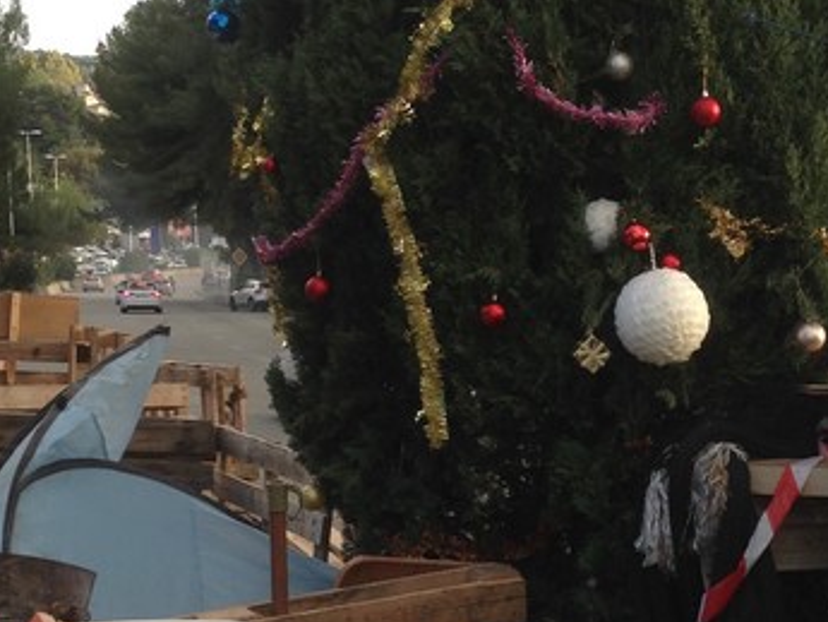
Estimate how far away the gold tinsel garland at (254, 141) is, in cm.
468.8
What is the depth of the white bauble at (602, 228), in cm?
423.4
